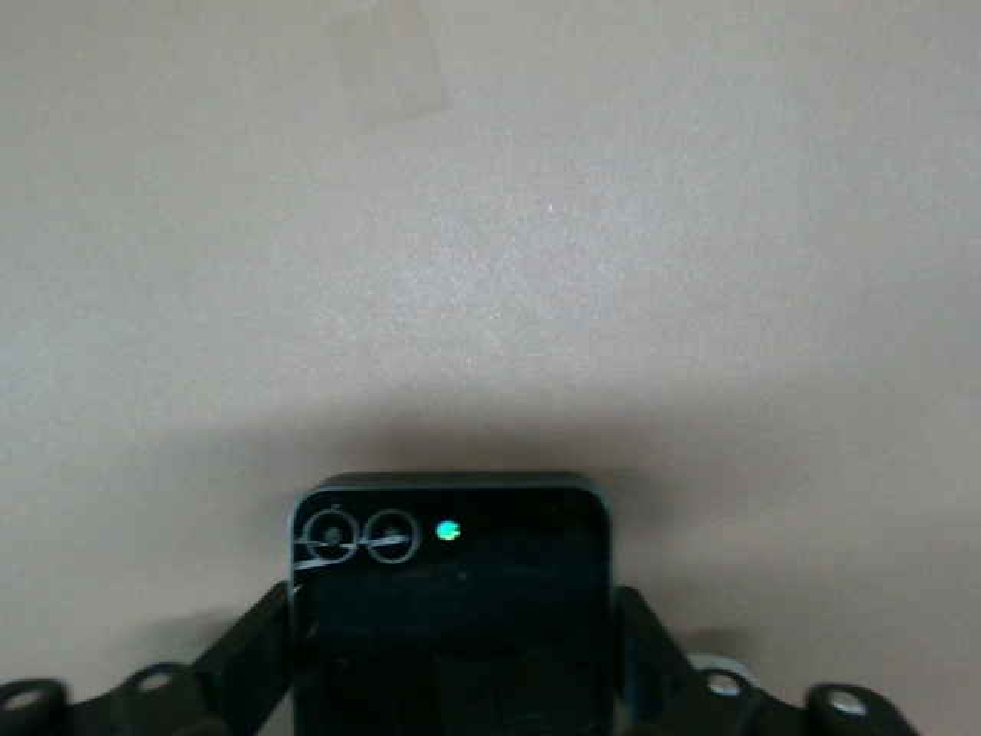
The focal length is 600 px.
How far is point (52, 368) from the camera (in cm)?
14.3
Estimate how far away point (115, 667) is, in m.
0.144
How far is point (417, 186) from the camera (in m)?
0.141
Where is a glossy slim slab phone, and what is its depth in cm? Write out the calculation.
Pixel: (451, 594)
Opposite edges: (292, 604), (609, 604)
Size in pixels = 609 − 292 = 317 px
True size ≈ 6.9 cm
Depth = focal length × true size / size in pixels = 600 × 6.9 / 317 = 13.1 cm
